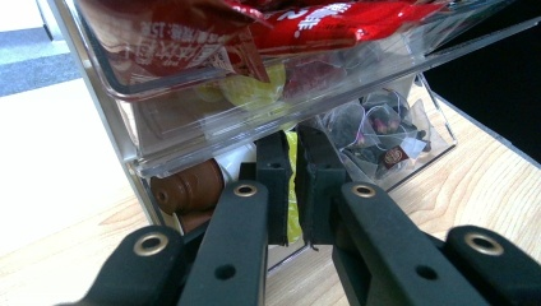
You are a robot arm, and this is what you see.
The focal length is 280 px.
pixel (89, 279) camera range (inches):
8.5
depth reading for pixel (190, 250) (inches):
2.6
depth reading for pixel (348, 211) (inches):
2.8
